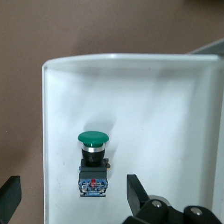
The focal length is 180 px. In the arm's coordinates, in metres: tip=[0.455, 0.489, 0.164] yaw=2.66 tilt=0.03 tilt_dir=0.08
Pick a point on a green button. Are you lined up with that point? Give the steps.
Green button: pixel (93, 163)
Going straight down, the gripper lands at: (78, 148)
Offset right in the image ≈ 0.019 m
Offset up in the image ≈ -0.009 m
Image right, in the arm's axes = (cos(yaw), sin(yaw)) = (cos(2.66), sin(2.66)) = (-0.886, 0.463)
Image up, in the arm's axes = (-sin(yaw), cos(yaw)) = (-0.463, -0.886)
Move = offset right * image right + offset up * image up = 0.019 * (-0.886, 0.463) + (-0.009) * (-0.463, -0.886) = (-0.013, 0.017) m
Target = tip + move = (0.455, 0.489) + (-0.013, 0.017) = (0.442, 0.506) m
Distance to move = sqrt((-0.013)^2 + 0.017^2) = 0.021 m
Lined up (within 0.02 m)? 0.021 >= 0.02, so no
